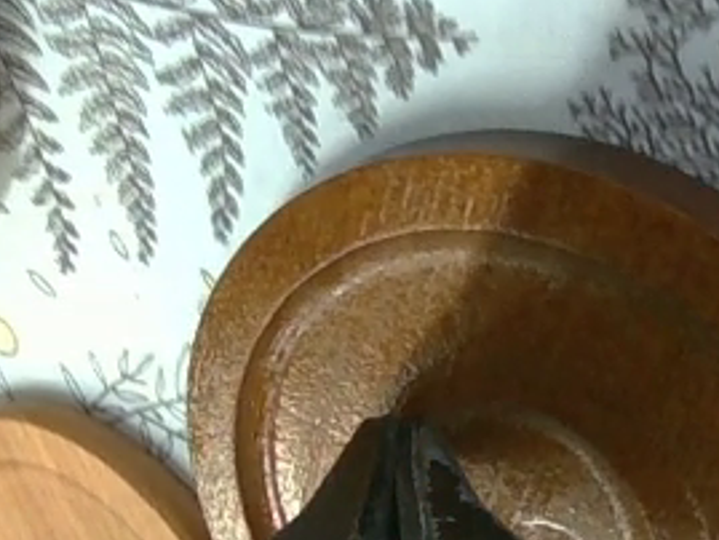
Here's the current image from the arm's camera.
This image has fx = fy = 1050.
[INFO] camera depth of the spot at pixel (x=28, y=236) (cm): 18.9
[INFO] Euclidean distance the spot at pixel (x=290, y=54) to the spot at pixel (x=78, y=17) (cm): 3.9
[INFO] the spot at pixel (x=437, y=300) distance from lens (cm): 13.5
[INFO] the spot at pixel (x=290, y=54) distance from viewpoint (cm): 14.8
